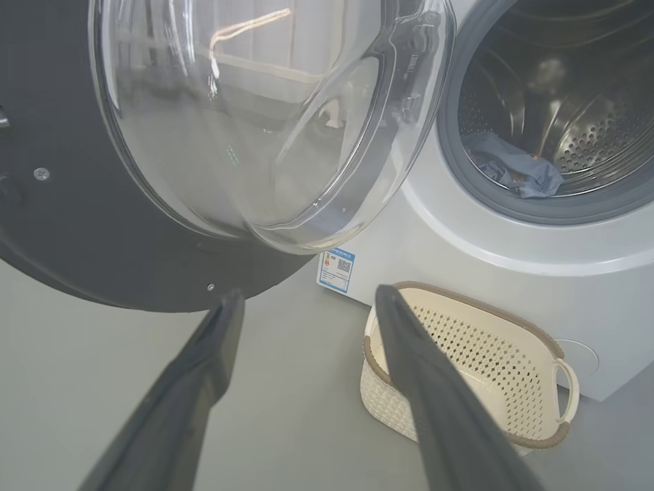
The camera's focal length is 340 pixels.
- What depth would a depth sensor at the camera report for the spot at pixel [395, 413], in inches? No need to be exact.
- Approx. 19 in.
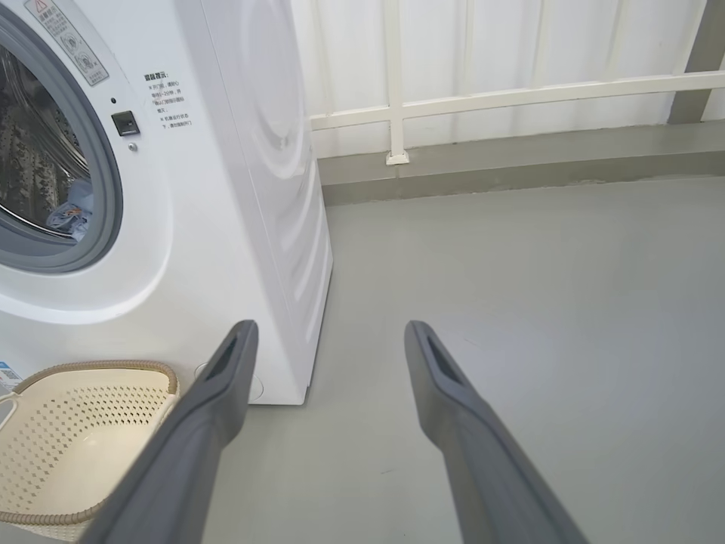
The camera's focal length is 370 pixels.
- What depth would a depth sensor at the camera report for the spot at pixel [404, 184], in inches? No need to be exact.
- Approx. 44 in.
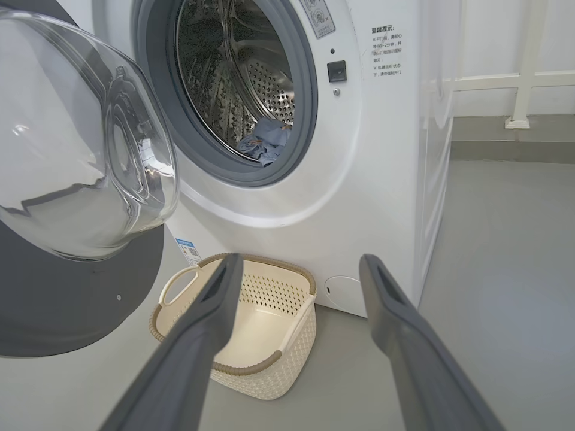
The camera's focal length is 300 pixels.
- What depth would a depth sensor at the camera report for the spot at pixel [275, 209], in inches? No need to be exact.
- Approx. 21 in.
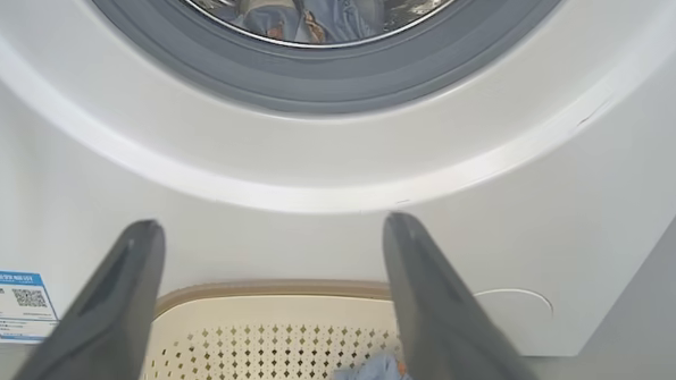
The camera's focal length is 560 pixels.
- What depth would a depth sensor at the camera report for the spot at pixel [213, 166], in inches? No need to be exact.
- Approx. 16 in.
